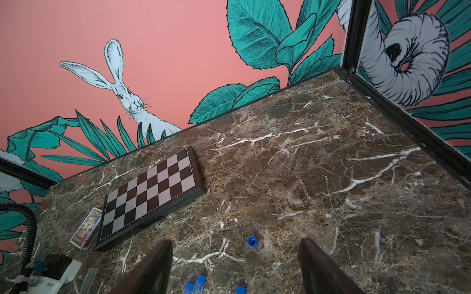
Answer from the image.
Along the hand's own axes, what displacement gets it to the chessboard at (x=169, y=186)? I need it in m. left 0.160 metres, then down 0.167 metres, then forward 0.265 metres
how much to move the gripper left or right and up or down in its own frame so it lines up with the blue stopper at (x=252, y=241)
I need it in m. right 0.034 metres, then down 0.180 metres
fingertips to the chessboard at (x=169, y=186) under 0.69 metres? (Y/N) Y
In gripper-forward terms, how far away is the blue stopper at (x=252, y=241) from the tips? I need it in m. around 0.135 metres
